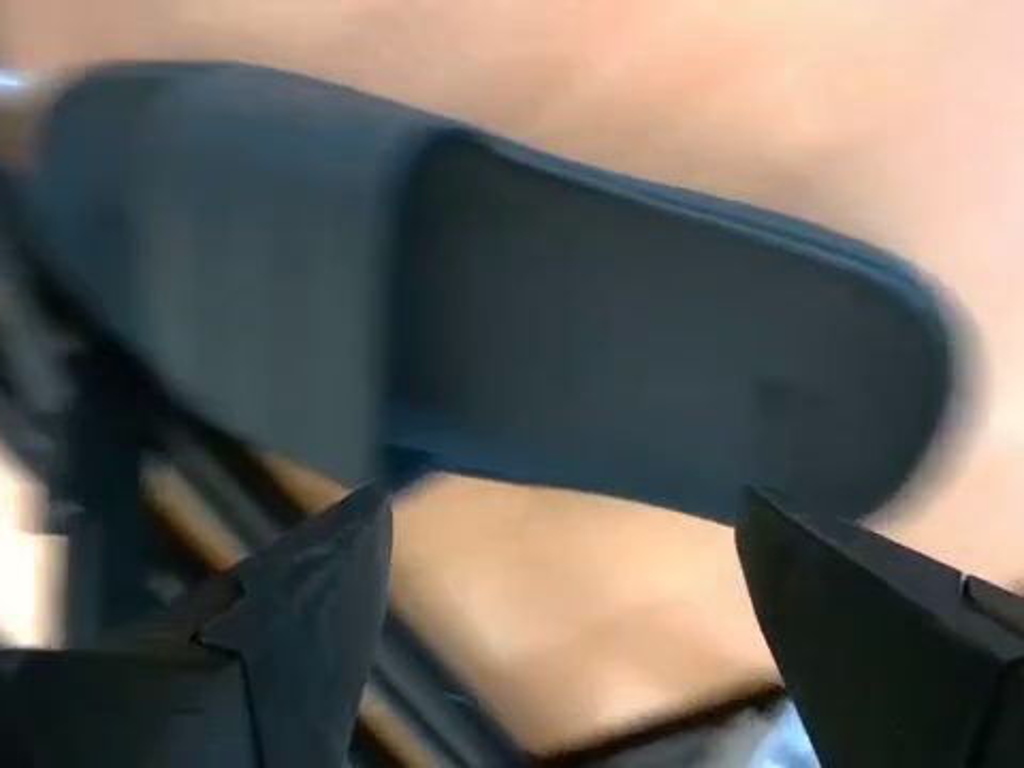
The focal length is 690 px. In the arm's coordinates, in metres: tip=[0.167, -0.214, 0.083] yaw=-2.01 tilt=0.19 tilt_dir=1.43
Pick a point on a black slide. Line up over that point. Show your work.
Black slide: pixel (500, 321)
Where the gripper would land: (576, 363)
Offset right in the image ≈ -0.019 m
Offset up in the image ≈ 0.010 m
Image right, in the arm's axes = (cos(yaw), sin(yaw)) = (cos(-2.01), sin(-2.01)) = (-0.425, -0.905)
Image up, in the arm's axes = (-sin(yaw), cos(yaw)) = (0.905, -0.425)
Move = offset right · image right + offset up · image up = -0.019 · (-0.425, -0.905) + 0.010 · (0.905, -0.425) = (0.017, 0.013) m
Target = tip + move = (0.167, -0.214) + (0.017, 0.013) = (0.184, -0.201) m
Distance to move = √(0.017² + 0.013²) = 0.021 m
Already lined up (within 0.02 m)? 0.021 ≥ 0.02, so no
